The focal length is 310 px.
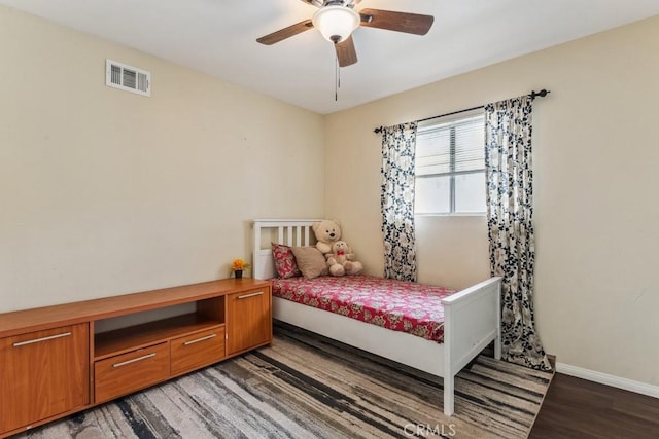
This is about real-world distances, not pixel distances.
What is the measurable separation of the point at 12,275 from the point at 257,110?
2425mm

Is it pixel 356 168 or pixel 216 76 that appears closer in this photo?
pixel 216 76

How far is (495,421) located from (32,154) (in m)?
3.36

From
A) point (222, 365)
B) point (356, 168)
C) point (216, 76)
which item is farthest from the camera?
point (356, 168)

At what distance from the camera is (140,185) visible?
2.56 meters

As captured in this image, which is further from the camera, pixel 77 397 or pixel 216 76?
pixel 216 76

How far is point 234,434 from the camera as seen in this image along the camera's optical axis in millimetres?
1705

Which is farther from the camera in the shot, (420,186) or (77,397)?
(420,186)

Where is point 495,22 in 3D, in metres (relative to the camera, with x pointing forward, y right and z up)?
(2.16, 1.14, 1.36)

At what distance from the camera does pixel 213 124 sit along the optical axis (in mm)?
3031

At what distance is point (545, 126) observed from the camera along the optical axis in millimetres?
2490

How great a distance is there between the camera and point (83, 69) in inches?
90.4

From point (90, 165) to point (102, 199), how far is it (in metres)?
0.27

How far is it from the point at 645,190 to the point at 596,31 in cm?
119

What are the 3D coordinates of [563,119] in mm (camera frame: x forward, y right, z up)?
(2416, 1800, 768)

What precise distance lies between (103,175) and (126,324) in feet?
3.81

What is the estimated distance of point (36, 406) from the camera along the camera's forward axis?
5.63 feet

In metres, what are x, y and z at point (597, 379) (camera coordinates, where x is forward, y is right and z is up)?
(2.26, 1.93, -1.16)

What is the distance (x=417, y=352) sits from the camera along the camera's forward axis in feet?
6.65

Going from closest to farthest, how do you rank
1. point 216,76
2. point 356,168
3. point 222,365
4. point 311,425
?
point 311,425 < point 222,365 < point 216,76 < point 356,168

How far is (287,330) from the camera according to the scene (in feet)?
11.0

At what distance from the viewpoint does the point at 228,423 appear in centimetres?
180

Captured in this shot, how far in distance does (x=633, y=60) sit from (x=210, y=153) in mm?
3374
